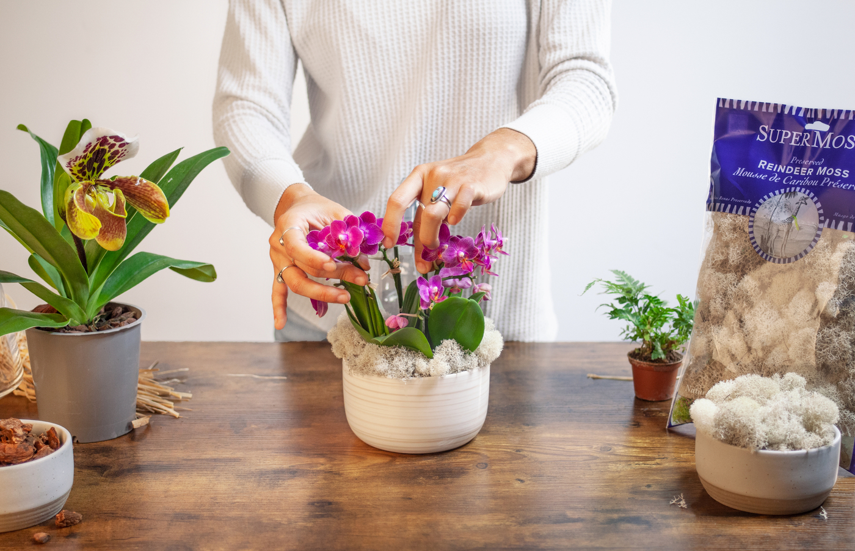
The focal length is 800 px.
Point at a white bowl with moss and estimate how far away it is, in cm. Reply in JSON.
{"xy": [414, 390], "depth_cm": 75.0}
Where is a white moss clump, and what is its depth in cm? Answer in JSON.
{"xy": [410, 358], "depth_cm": 75.1}
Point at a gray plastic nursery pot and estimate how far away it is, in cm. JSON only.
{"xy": [88, 378], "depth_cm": 79.2}
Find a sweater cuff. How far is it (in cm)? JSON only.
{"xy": [548, 138], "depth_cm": 96.8}
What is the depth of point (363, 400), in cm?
77.5
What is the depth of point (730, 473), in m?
0.677
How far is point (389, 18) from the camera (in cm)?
115.2
